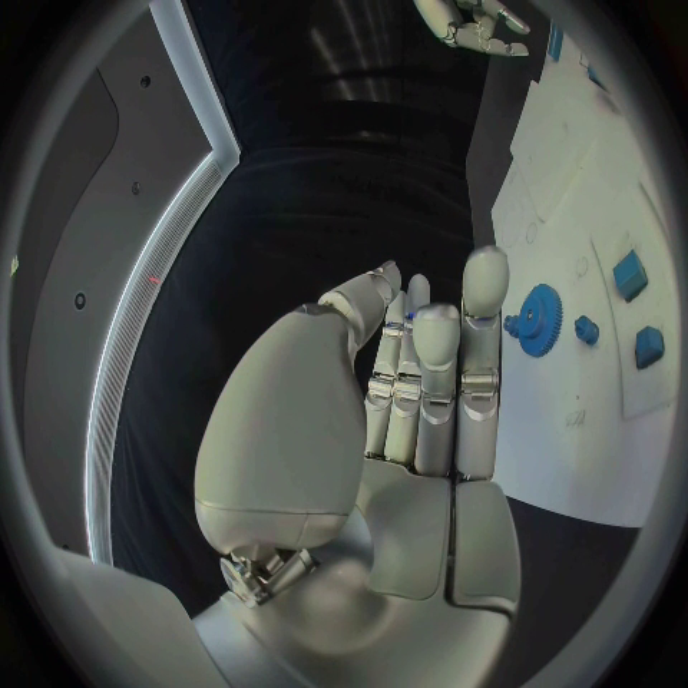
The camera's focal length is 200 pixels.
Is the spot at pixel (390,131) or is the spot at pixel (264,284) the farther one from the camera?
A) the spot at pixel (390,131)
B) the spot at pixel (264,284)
A) the spot at pixel (390,131)
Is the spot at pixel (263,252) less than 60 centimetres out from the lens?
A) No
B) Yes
A) No
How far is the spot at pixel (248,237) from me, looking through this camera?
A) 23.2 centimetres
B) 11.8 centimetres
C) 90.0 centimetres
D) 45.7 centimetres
C) 90.0 centimetres
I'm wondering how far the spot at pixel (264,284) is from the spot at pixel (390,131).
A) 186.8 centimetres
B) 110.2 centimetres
B) 110.2 centimetres
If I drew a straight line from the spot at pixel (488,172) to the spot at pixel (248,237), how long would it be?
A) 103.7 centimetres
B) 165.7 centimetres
A) 103.7 centimetres
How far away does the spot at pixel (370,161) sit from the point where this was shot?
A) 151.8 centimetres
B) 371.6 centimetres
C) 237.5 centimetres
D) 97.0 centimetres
D) 97.0 centimetres
